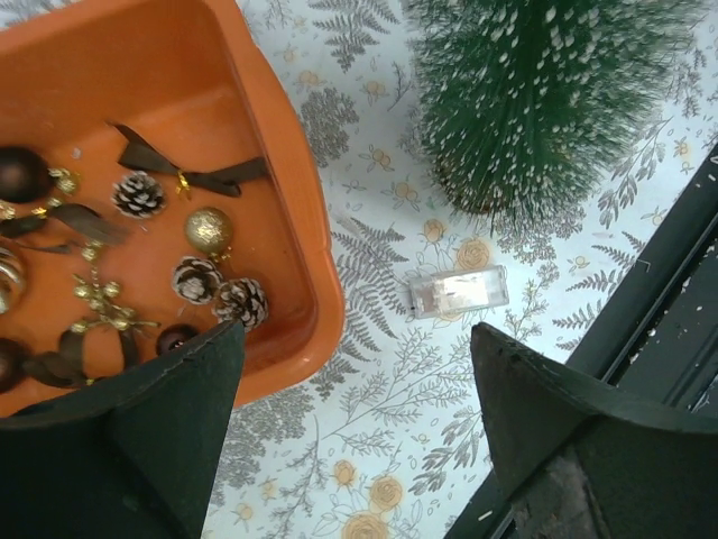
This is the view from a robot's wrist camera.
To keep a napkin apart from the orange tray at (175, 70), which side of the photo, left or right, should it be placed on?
Right.
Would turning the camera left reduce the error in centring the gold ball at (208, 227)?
Yes.
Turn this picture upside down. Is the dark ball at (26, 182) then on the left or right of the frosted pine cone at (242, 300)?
Right.
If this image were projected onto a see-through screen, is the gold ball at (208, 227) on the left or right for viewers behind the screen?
Right.
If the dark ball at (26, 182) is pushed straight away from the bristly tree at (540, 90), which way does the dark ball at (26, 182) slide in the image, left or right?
Left.
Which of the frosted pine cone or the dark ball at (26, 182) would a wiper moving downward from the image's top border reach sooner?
The dark ball.
